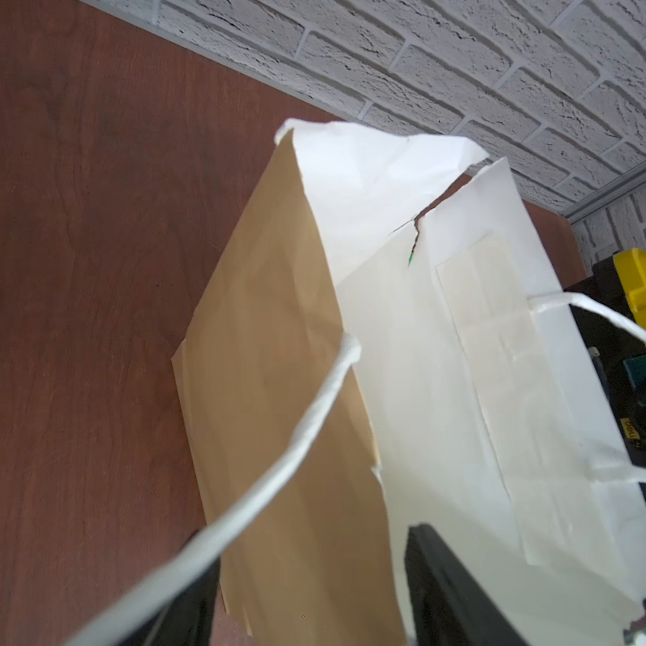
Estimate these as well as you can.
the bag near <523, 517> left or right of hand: right
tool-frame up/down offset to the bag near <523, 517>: down by 3.0 in
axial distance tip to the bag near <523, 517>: 2.5 in
